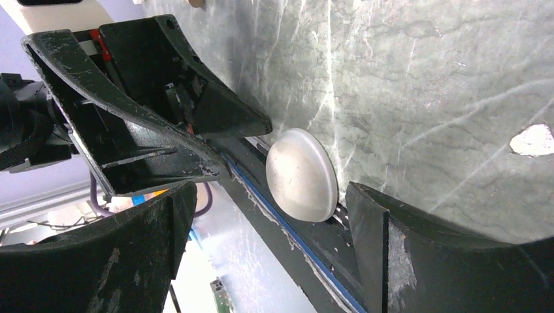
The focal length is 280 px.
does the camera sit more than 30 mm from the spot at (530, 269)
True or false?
True.
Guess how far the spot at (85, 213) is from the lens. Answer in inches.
34
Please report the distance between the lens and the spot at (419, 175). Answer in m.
0.11
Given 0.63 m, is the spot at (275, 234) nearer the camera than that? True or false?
True.
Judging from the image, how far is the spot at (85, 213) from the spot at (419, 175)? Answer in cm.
102
